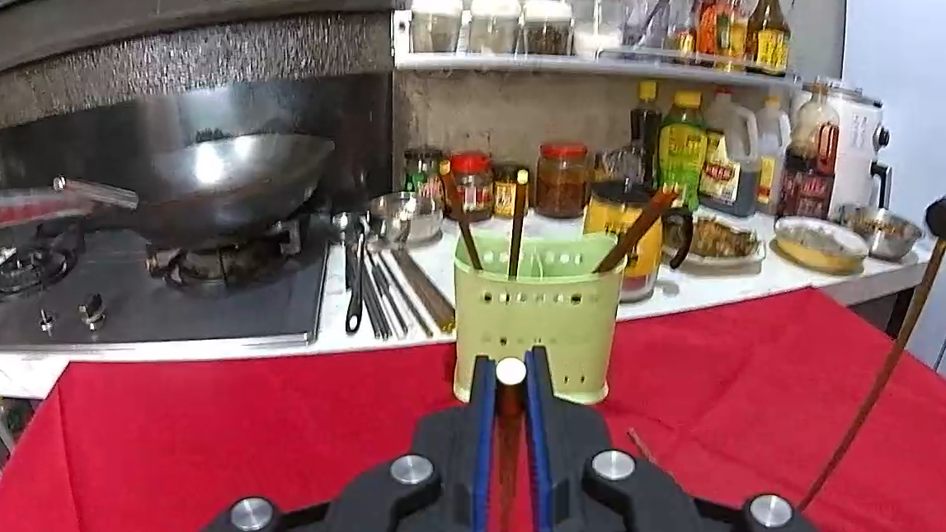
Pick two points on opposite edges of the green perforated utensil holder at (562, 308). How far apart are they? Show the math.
Actual size ≈ 13.3 cm
Edges: (456, 318), (616, 319)
Apparent size = √((616 - 456)² + (319 - 318)²) = 160 px
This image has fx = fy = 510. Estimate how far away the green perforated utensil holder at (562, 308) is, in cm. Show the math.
Depth = focal length · actual size / apparent size = 510 · 13.3 / 160 = 42.4 cm
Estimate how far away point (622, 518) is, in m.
0.070
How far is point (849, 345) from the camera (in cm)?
51.7
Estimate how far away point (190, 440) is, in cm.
35.5
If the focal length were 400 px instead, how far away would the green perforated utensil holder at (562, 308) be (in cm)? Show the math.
Depth = focal length · actual size / apparent size = 400 · 13.3 / 160 = 33.2 cm
